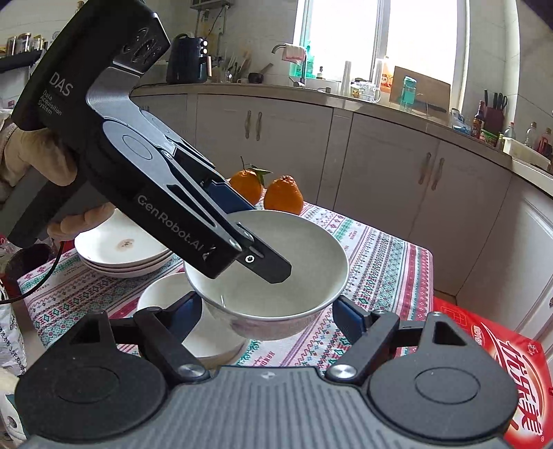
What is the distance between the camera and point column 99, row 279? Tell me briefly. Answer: Somewhere near 31.9 centimeters.
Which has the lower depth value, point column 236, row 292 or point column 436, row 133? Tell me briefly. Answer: point column 236, row 292
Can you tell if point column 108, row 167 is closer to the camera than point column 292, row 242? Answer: Yep
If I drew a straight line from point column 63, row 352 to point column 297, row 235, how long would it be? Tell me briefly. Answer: My estimate is 17.1 centimeters.
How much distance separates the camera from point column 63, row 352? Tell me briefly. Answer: 5.0 centimeters, roughly.
